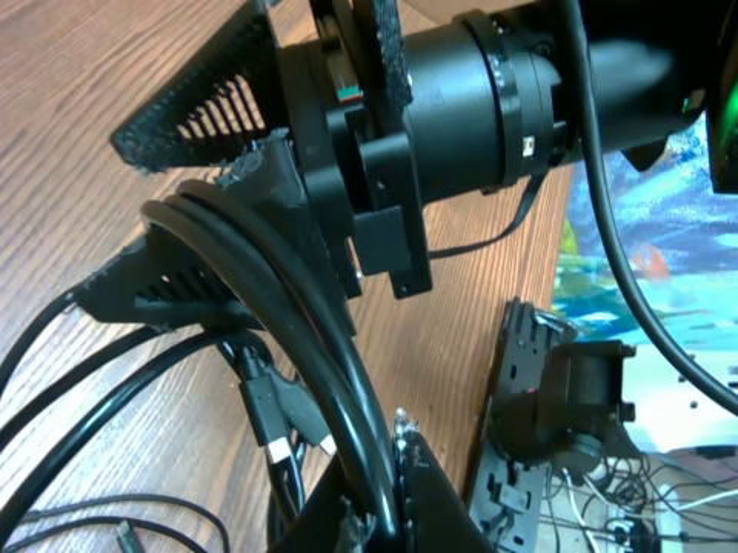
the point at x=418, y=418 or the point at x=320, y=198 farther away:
the point at x=418, y=418
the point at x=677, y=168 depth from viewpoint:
814 millimeters
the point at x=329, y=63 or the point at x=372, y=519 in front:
the point at x=372, y=519
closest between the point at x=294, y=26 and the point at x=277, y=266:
the point at x=277, y=266
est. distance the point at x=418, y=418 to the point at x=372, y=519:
410 millimeters
